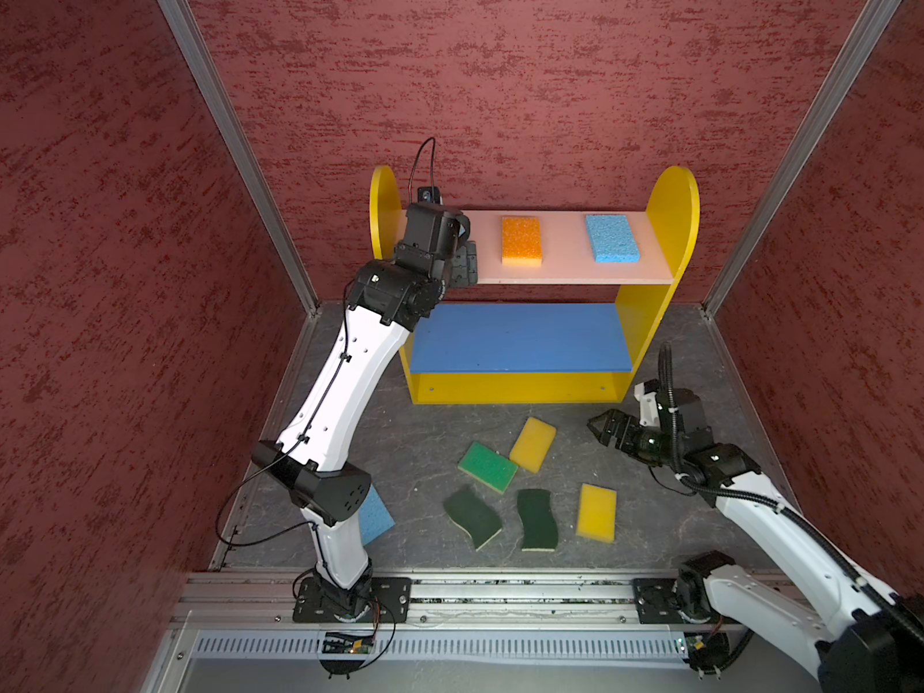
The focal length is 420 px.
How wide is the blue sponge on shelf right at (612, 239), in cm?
8.3
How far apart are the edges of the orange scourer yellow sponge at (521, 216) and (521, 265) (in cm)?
11.7
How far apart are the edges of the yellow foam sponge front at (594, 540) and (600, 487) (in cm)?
10.2
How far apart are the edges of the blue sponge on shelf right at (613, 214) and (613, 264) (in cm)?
12.1
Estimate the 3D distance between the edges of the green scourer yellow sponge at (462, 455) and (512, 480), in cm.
12.3
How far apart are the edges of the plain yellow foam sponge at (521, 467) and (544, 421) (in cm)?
11.7
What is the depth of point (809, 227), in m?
0.890
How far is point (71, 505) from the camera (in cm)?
56.5
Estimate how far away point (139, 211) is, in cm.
66.3
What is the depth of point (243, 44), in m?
0.768
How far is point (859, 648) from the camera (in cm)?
39.5
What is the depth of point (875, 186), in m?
0.738
